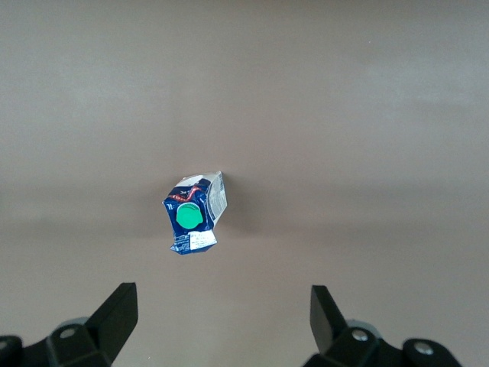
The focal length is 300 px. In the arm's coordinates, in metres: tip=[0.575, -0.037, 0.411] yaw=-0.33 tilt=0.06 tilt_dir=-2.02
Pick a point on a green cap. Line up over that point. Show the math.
Green cap: at (189, 215)
Spot straight below the gripper: (239, 179)
Gap right in the picture ≈ -0.062 m
Gap up in the picture ≈ -0.017 m
Picture right, in the arm's axes = (cos(yaw), sin(yaw)) = (cos(-0.33), sin(-0.33)) = (0.946, -0.324)
Picture up, in the arm's axes = (-sin(yaw), cos(yaw)) = (0.324, 0.946)
Move = gap right × picture right + gap up × picture up = -0.062 × (0.946, -0.324) + (-0.017) × (0.324, 0.946) = (-0.064, 0.004) m
Target = tip + move = (0.575, -0.037) + (-0.064, 0.004) = (0.511, -0.033) m
Distance to move = √((-0.064)² + 0.004²) = 0.064 m
Already lined up (within 0.02 m)? 0.064 ≥ 0.02, so no
